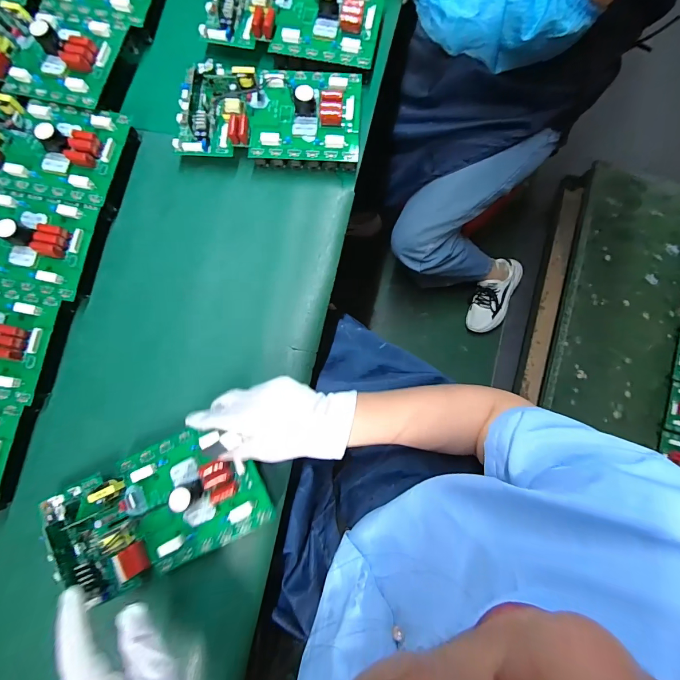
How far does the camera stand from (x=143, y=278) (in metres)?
0.43

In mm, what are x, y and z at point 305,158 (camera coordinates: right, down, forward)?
(-42, -227, 434)

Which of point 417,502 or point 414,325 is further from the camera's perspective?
point 414,325

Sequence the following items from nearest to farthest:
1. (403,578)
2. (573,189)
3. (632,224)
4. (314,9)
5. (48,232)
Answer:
(403,578) → (48,232) → (314,9) → (632,224) → (573,189)

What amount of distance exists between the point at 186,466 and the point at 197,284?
214 millimetres

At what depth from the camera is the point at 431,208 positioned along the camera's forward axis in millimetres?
789

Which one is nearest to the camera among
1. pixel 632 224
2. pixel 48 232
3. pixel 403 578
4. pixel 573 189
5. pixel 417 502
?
pixel 403 578

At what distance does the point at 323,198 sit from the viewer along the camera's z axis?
451 millimetres

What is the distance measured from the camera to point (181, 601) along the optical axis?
0.39 m

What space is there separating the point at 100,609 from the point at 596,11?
0.90 m

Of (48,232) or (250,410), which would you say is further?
(48,232)

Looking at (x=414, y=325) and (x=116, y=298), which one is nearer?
(x=116, y=298)

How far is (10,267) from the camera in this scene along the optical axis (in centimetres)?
39.8

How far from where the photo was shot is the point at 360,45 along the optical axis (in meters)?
0.45

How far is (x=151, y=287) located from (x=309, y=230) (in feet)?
0.69

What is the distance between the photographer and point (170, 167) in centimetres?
45.7

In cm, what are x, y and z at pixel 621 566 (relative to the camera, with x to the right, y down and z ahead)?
(14.6, 11.7, 18.0)

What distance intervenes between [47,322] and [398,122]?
26.69 inches

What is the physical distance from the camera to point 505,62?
21.28 inches

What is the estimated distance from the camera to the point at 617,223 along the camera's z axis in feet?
3.16

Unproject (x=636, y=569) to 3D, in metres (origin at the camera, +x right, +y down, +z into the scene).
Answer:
(0.150, 0.116, 0.176)

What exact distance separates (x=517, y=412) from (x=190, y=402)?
0.36 m

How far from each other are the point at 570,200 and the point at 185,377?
114.7 cm
